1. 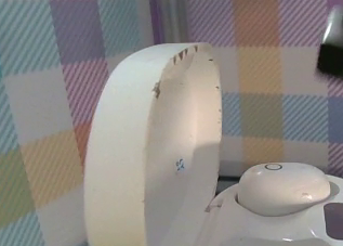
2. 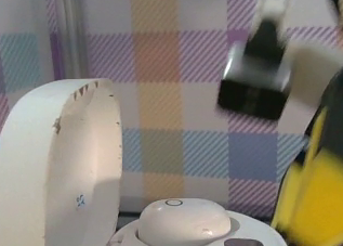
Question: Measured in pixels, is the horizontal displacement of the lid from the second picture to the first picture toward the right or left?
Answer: right

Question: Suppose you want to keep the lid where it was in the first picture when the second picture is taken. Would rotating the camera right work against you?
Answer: yes

